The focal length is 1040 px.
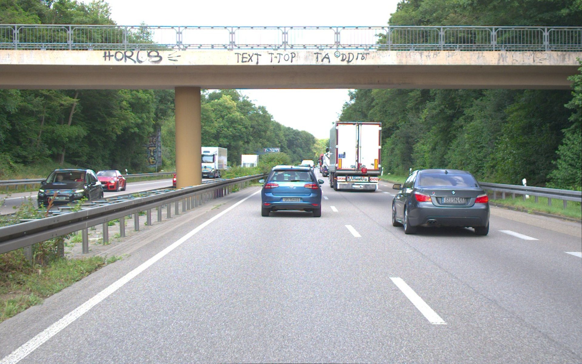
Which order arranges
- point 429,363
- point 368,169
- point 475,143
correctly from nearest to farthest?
point 429,363 → point 368,169 → point 475,143

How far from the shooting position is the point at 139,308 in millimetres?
10730

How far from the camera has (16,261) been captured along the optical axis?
13181mm

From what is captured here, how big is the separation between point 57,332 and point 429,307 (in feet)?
13.7

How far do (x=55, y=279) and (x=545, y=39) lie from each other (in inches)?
1593

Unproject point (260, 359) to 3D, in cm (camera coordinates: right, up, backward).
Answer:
(-22, -142, -819)

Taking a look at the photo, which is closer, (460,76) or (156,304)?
(156,304)

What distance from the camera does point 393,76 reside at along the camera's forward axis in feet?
142

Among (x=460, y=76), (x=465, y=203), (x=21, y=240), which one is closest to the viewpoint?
(x=21, y=240)

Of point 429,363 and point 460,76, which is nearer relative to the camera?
point 429,363

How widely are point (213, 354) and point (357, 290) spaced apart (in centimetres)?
471

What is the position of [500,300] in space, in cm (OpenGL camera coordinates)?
(243, -140, -1195)

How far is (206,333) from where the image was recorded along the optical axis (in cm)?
927

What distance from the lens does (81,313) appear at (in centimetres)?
1032

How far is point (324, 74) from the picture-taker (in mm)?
43221

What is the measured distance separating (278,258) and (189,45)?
25.4 m

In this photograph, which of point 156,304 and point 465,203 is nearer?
point 156,304

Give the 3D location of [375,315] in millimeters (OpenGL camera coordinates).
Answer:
(888, -1398, -10701)

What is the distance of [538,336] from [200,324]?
3099 mm

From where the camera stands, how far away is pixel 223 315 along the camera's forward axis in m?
10.4

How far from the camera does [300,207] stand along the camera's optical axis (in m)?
28.5

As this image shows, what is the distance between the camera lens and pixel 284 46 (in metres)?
41.4

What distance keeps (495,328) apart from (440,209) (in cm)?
1142
